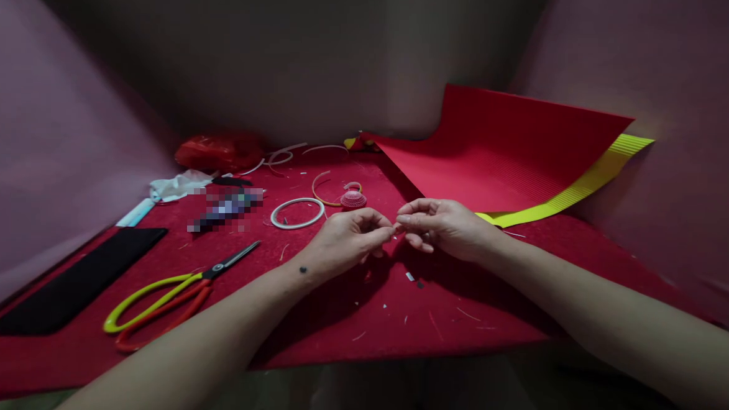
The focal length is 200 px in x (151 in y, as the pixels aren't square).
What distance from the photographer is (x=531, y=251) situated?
17.4cm

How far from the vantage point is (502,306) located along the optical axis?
0.682ft

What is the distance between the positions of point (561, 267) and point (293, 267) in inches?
9.26

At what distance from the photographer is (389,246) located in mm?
280

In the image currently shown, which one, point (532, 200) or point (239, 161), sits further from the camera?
point (239, 161)

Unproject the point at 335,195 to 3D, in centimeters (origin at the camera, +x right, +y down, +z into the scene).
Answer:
(-5.5, -2.4, 38.3)

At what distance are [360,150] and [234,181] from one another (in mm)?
303

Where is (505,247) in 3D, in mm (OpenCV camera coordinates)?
(131, 53, 176)

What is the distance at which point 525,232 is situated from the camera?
10.81 inches

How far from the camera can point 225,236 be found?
1.078 ft

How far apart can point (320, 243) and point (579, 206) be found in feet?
1.256

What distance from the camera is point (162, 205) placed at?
415 mm

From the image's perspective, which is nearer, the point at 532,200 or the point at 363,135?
the point at 532,200

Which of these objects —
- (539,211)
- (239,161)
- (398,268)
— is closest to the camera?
(398,268)

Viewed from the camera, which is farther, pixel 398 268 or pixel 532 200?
pixel 532 200

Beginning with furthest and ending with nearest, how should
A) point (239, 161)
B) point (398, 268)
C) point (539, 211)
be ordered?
point (239, 161)
point (539, 211)
point (398, 268)

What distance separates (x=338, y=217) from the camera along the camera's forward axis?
20.1cm

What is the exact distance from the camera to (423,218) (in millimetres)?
214

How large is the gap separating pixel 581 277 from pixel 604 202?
0.199m

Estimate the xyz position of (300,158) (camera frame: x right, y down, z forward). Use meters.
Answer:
(-0.162, -0.161, 0.512)

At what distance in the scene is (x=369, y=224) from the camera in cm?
24.2

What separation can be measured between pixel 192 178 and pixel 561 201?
698 mm

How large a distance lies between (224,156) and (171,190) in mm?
132
